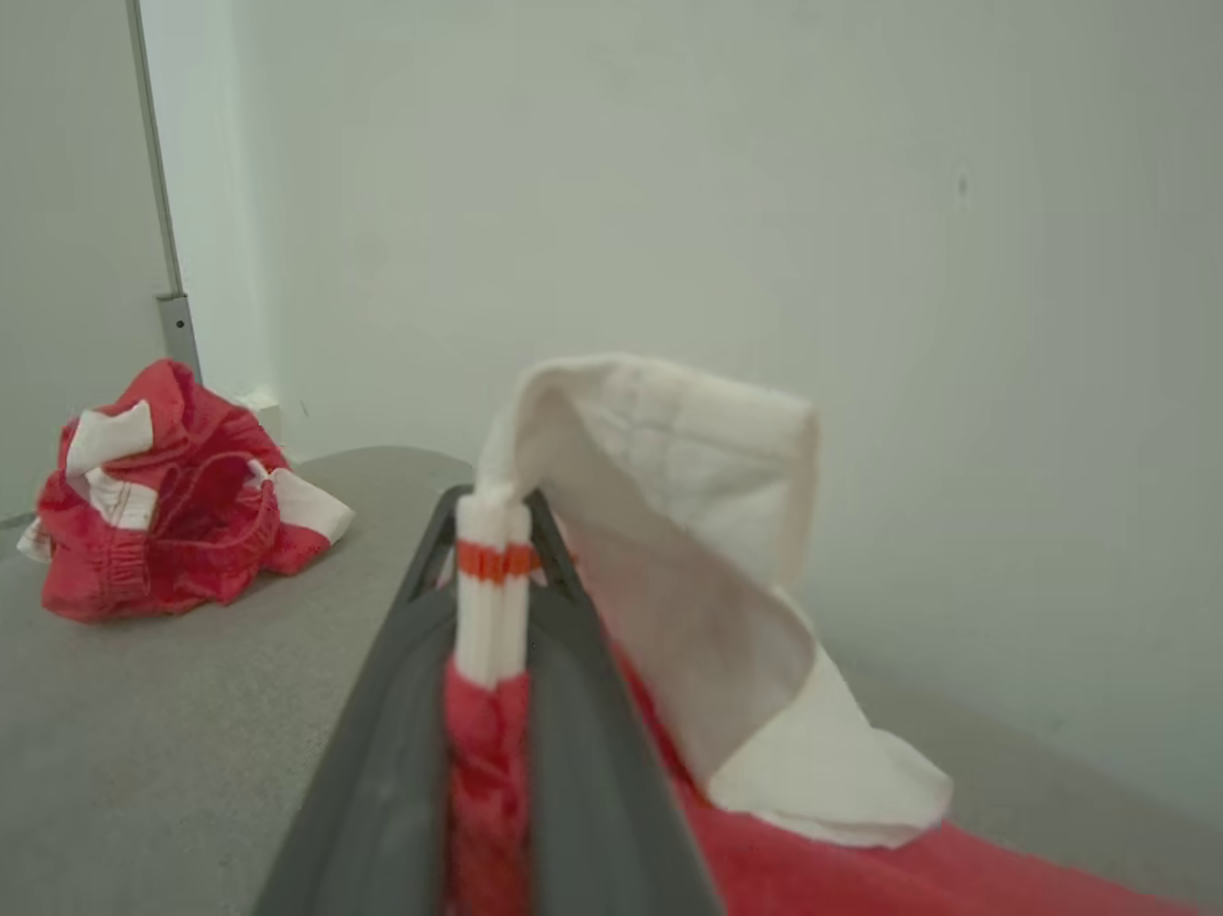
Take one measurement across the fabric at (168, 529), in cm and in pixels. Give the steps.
Actual size ≈ 12.5 cm
Endpoints: (66, 427), (235, 597)
Size in pixels = √((235 - 66)² + (597 - 427)²) = 240 px
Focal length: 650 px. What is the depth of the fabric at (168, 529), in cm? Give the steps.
Depth = focal length · actual size / size in pixels = 650 · 12.5 / 240 = 33.9 cm
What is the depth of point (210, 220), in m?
1.012
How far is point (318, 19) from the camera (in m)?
0.777
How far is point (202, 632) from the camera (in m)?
0.346
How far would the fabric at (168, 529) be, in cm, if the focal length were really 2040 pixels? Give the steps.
Depth = focal length · actual size / size in pixels = 2040 · 12.5 / 240 = 106.2 cm
